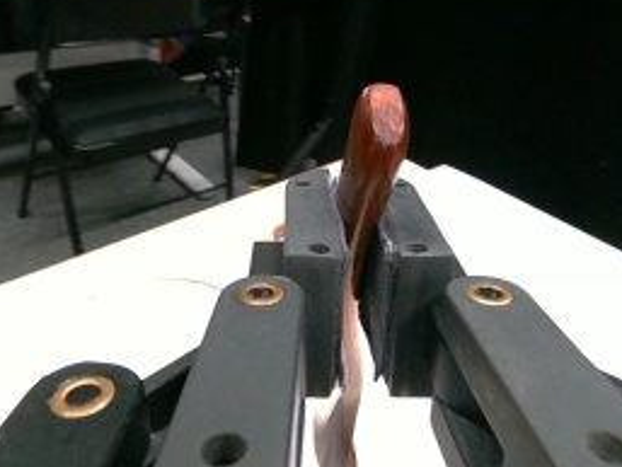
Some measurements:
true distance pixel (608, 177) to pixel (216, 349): 46.7 in
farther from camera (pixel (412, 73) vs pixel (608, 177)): pixel (412, 73)
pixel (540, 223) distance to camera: 23.0 in
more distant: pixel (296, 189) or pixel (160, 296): pixel (160, 296)
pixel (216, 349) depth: 2.5 in
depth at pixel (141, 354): 12.0 in
